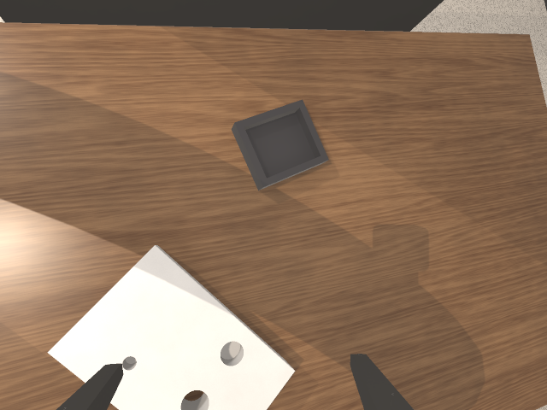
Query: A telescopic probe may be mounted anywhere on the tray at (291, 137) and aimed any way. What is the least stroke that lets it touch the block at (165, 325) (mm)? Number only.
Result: 115
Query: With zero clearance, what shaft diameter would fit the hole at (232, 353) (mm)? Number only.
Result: 22
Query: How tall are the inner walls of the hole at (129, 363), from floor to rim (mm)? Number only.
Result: 16
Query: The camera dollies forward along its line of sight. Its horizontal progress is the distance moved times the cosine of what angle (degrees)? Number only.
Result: 72
